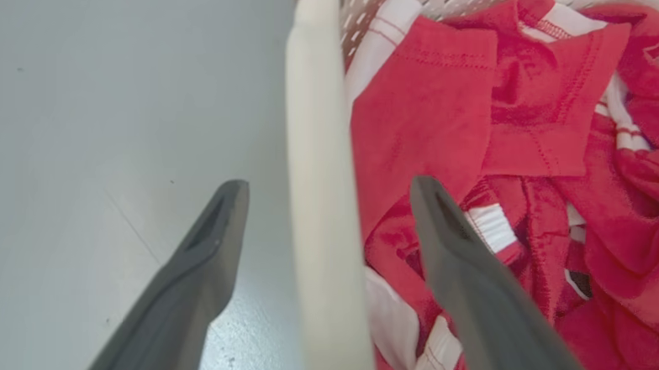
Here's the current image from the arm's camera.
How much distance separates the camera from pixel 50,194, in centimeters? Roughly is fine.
19 cm.
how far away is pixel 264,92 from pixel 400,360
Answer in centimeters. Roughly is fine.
14 cm.
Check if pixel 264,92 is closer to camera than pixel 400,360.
No.
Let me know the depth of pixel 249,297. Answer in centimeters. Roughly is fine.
21 cm.
